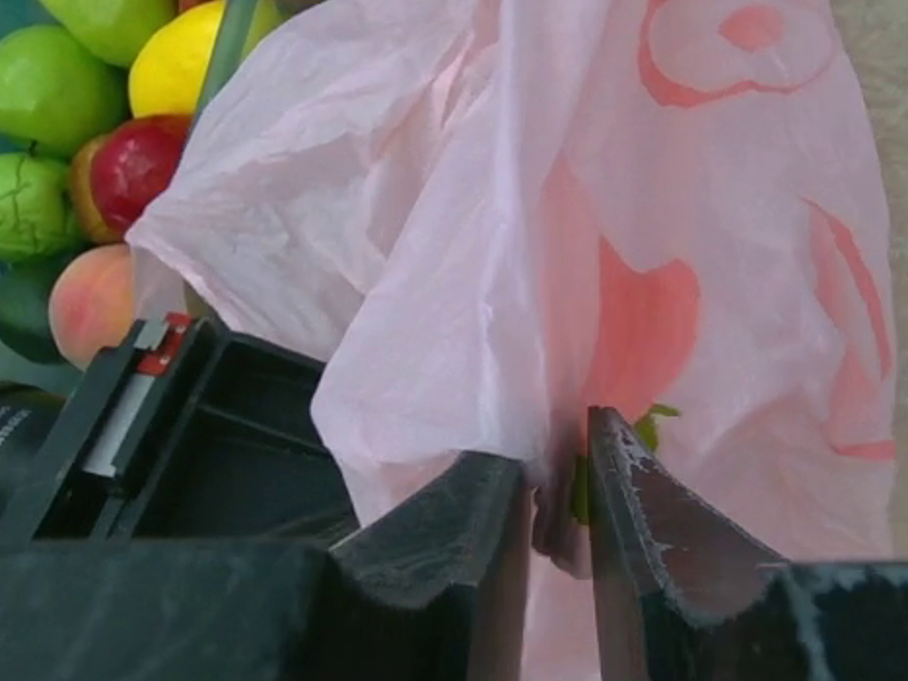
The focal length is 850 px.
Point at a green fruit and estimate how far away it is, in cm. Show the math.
Position in the image: (47, 92)
Opposite edges: (14, 137), (84, 49)
Size in pixels = sqrt((84 - 14)^2 + (137 - 49)^2) = 112 px
Physical size ≈ 6.3 cm
Depth = focal length * physical size / size in pixels = 850 * 6.3 / 112 = 47.8 cm
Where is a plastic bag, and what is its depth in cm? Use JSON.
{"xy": [522, 199], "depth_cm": 13.9}
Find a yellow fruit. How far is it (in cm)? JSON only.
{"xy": [168, 72], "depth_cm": 43.7}
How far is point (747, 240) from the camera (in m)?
0.186
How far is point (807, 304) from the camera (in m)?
0.188
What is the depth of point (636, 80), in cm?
17.5
